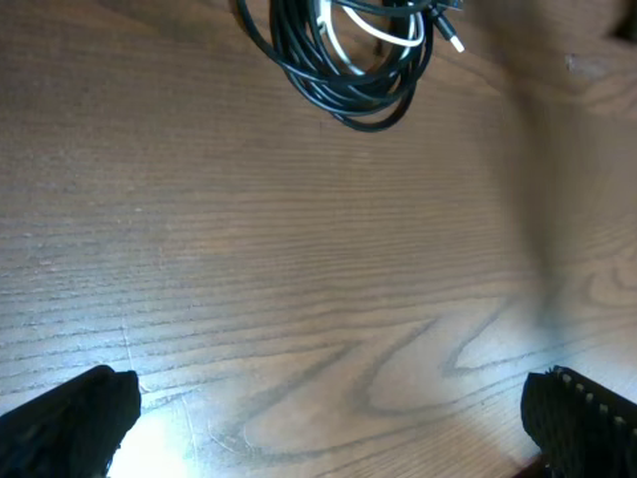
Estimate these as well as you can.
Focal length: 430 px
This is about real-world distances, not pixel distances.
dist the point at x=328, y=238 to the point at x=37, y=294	0.157 m
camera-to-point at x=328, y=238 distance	0.277 m
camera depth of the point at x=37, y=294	0.194 m
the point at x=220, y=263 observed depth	0.239 m
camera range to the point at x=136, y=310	0.217 m
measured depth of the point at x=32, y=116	0.187 m
